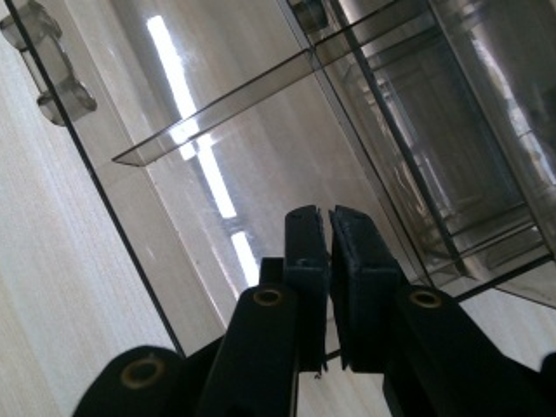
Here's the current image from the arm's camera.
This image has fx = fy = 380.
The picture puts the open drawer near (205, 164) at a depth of 15 cm.
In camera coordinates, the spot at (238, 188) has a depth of 15 cm.
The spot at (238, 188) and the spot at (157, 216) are 4 cm apart.
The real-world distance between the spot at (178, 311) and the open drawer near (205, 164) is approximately 6 cm.
